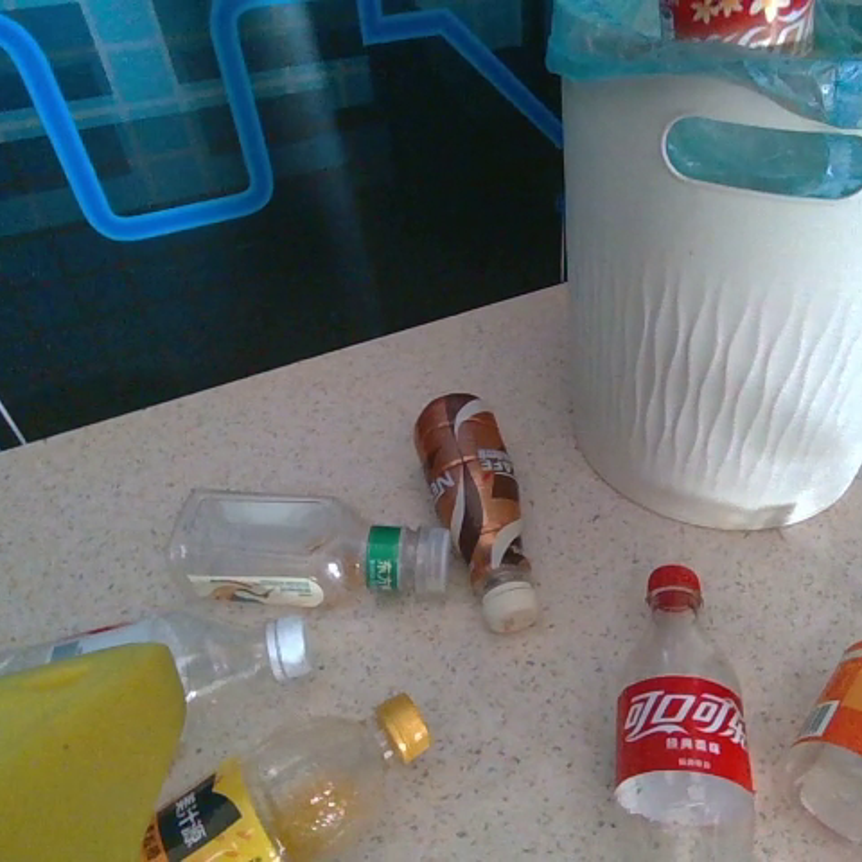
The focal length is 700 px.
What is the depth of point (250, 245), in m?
0.551
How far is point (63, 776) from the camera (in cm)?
7.3
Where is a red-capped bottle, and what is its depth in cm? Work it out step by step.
Pixel: (683, 746)
Edge pixels: (618, 713), (742, 713)
Size in pixels = 742 - 618 = 124 px
Real size: about 5.8 cm
Depth = focal length * real size / size in pixels = 700 * 5.8 / 124 = 32.7 cm
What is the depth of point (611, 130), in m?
0.334
